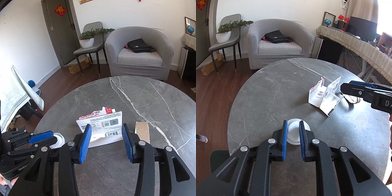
Q1. Which is at a greater distance from the camera, pixel (168, 97) or the torn card packaging at pixel (102, 125)?
A1. Pixel (168, 97)

Q2. I'm trying to figure out if pixel (58, 75) or pixel (61, 86) is closer to the camera. Which?
A2. Pixel (61, 86)

Q3. Is the gap between the camera and pixel (74, 85) smaller than 0.56 m? Return a boolean.
A3. False

Q4. What distance is pixel (178, 115) from the camera at?
A4. ~0.15 m

Q5. Depth reading at pixel (38, 80)?
A5. ~1.75 m

Q6. In this picture, how far from the camera is pixel (92, 44)?
A6. ~1.22 m

